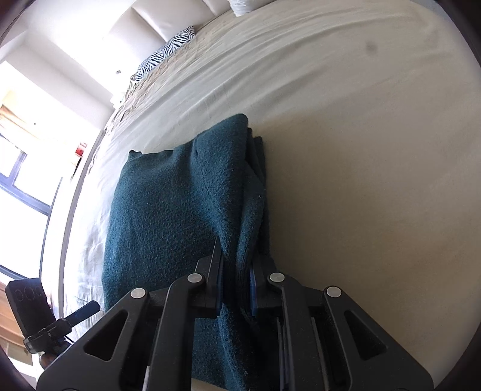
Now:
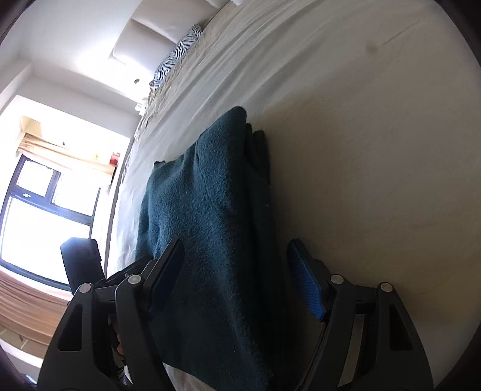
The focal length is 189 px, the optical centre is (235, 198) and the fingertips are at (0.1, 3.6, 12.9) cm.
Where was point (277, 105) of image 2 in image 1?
[277, 117]
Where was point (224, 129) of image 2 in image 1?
[229, 129]
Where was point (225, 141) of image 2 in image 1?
[229, 138]
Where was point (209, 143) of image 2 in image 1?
[212, 139]
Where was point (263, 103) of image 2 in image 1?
[263, 113]
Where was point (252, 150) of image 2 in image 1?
[253, 151]
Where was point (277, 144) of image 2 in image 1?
[274, 151]
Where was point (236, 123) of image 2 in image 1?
[240, 126]
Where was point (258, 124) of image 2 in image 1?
[256, 131]
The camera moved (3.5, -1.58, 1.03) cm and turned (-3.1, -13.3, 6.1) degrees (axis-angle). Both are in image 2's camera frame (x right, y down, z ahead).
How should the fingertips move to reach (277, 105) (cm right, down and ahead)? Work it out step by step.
Match in image 1: (277, 117)
Lens distortion: noticeable, but triangulation still works here
Corrected for the turn = (277, 117) rotated by (3.1, 13.3, -6.1) degrees = (317, 90)
Shift in x = 317 − 277 = 40 px
Pixels from centre = 317 − 235 = 82 px
Depth = (focal length × move right − pixels from centre × move ahead) ÷ shift = (189 × 3.5 − 82 × 1.03) ÷ 40 = (661.5 − 84.46) ÷ 40 = 577.04 ÷ 40 = 14.4 cm
Right of the camera ≈ 3.6 cm
Down from the camera ≈ -7.9 cm
From the fingertips = (right, down, depth) − fingertips = (3.6, -7.9, 14.4) − (0.1, 3.6, 12.9) = (3.5, -11.5, 1.5) cm
Between the fingers? no
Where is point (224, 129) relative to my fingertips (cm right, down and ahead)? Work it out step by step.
Match in image 1: (229, 129)
Lens distortion: small
Corrected for the turn = (229, 129) rotated by (3.1, 13.3, -6.1) degrees = (265, 115)
Shift in x = 265 − 224 = 41 px
Pixels from centre = 265 − 235 = 30 px
Depth = (focal length × move right − pixels from centre × move ahead) ÷ shift = (189 × 3.5 − 30 × 1.03) ÷ 41 = (661.5 − 30.9) ÷ 41 = 630.6 ÷ 41 = 15.4 cm
Right of the camera ≈ -0.9 cm
Down from the camera ≈ -5.9 cm
From the fingertips = (right, down, depth) − fingertips = (-0.9, -5.9, 15.4) − (0.1, 3.6, 12.9) = (-1.0, -9.5, 2.5) cm
Between the fingers? no
